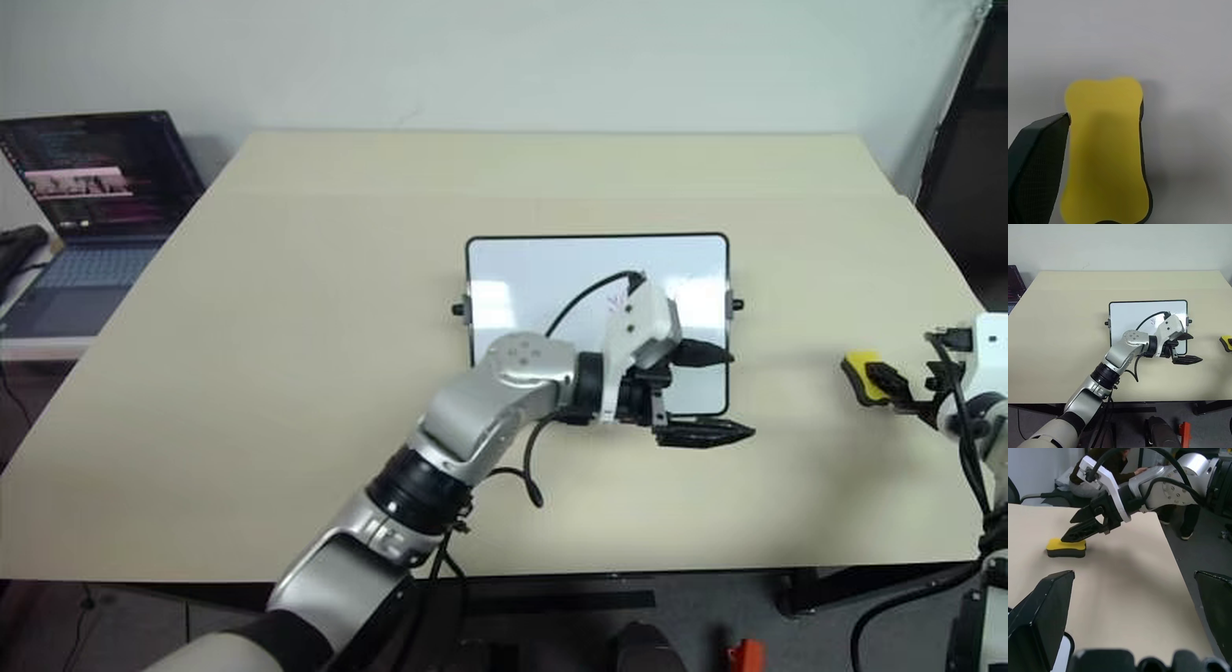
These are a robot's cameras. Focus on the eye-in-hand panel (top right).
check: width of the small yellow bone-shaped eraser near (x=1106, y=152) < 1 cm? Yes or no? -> No.
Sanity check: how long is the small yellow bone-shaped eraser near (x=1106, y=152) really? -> Roughly 6.1 cm at its longest.
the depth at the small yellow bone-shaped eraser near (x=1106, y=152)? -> The depth is 11.0 cm.
